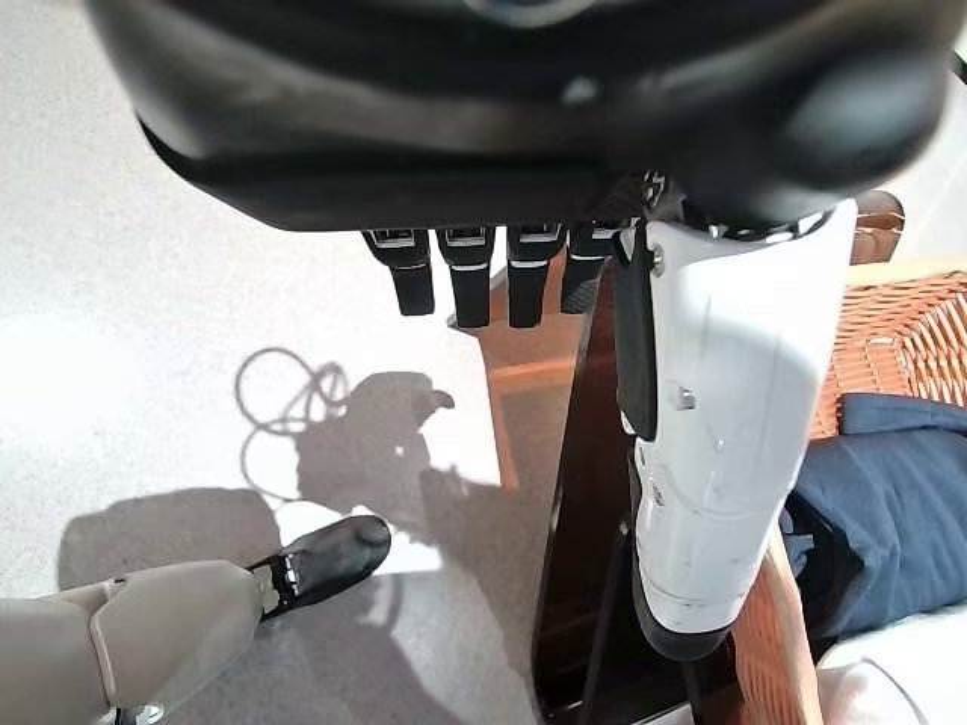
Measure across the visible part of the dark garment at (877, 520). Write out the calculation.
Physical size ≈ 12.2 cm
Opposite edges: (877, 396), (877, 626)
Size in pixels = 626 − 396 = 230 px
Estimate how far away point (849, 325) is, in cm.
28.0
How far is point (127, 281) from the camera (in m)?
0.533
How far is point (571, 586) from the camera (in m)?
0.426
